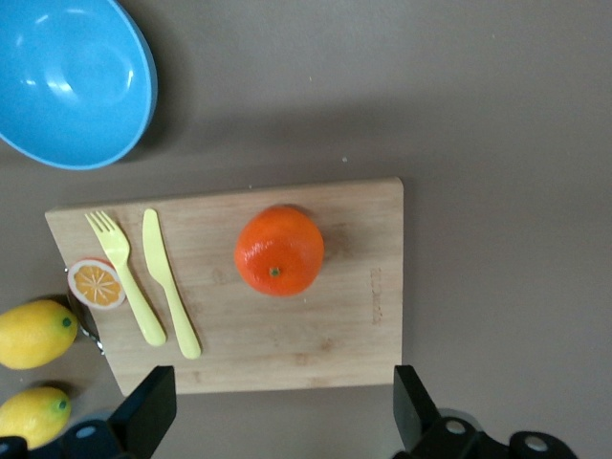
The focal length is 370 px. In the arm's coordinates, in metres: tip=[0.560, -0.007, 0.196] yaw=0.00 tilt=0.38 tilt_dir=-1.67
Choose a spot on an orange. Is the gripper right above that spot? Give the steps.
Orange: pixel (279, 252)
Where the gripper would land: (303, 223)
Offset right in the picture ≈ -0.018 m
Offset up in the picture ≈ -0.015 m
Picture right, in the arm's axes = (cos(yaw), sin(yaw)) = (cos(0.00), sin(0.00)) = (1.000, 0.000)
Picture up, in the arm's axes = (-sin(yaw), cos(yaw)) = (0.000, 1.000)
Move = offset right × picture right + offset up × picture up = -0.018 × (1.000, 0.000) + (-0.015) × (0.000, 1.000) = (-0.018, -0.015) m
Target = tip + move = (0.560, -0.007) + (-0.018, -0.015) = (0.542, -0.022) m
Length of the move = √((-0.018)² + (-0.015)²) = 0.023 m
Lined up (within 0.02 m)? 0.023 ≥ 0.02, so no
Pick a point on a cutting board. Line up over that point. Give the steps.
Cutting board: pixel (332, 335)
Where the gripper would land: (303, 223)
Offset right in the picture ≈ 0.026 m
Offset up in the picture ≈ -0.143 m
Picture right, in the arm's axes = (cos(yaw), sin(yaw)) = (cos(0.00), sin(0.00)) = (1.000, 0.000)
Picture up, in the arm's axes = (-sin(yaw), cos(yaw)) = (0.000, 1.000)
Move = offset right × picture right + offset up × picture up = 0.026 × (1.000, 0.000) + (-0.143) × (0.000, 1.000) = (0.026, -0.143) m
Target = tip + move = (0.560, -0.007) + (0.026, -0.143) = (0.586, -0.150) m
Length of the move = √(0.026² + (-0.143)²) = 0.145 m
Lined up before moving (within 0.02 m)? 0.145 ≥ 0.02, so no
